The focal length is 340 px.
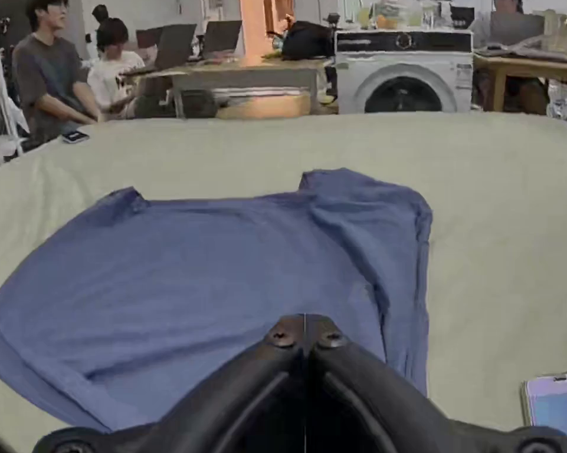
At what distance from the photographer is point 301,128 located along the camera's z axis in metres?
0.968

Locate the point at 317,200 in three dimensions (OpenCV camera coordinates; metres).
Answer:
(0.051, -0.038, 0.498)

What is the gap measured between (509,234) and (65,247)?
0.673m

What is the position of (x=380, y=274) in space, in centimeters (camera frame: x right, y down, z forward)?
(10.6, 5.5, 36.2)

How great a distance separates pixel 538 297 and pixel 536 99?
5.376 ft

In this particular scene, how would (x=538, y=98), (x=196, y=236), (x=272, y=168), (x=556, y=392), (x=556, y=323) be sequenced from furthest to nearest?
(x=538, y=98)
(x=272, y=168)
(x=196, y=236)
(x=556, y=323)
(x=556, y=392)

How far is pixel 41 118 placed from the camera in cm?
137.8

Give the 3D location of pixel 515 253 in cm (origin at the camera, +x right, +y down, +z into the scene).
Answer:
(30.4, 4.6, 37.5)

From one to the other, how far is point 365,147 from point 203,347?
0.614 metres

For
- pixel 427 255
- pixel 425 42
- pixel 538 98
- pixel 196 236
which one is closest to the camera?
pixel 427 255

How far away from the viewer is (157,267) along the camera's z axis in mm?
432

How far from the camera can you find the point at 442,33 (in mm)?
1083

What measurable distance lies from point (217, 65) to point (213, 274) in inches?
47.97

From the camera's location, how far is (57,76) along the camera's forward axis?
1.396 m

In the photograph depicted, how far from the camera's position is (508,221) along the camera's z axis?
1.419 ft

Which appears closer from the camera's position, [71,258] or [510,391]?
[510,391]

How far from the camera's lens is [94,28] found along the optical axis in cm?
389.7

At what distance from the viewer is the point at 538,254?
36.2cm

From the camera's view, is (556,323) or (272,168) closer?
(556,323)

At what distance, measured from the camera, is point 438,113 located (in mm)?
1003

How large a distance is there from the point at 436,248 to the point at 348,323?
177mm

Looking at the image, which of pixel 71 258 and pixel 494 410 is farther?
pixel 71 258

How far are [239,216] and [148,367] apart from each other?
27.9 cm
